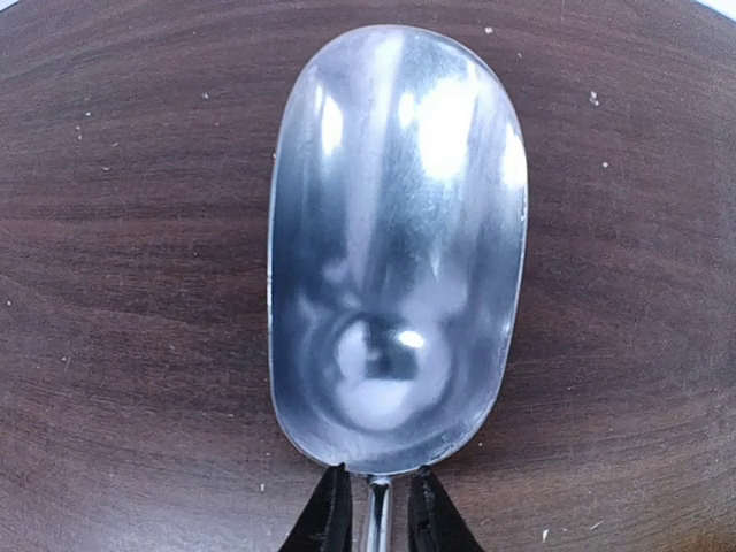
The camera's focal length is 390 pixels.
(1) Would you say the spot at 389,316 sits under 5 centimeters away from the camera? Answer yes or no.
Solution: No.
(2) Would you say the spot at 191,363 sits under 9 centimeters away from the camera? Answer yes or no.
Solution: No.
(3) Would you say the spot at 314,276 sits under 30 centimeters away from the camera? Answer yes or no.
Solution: Yes.
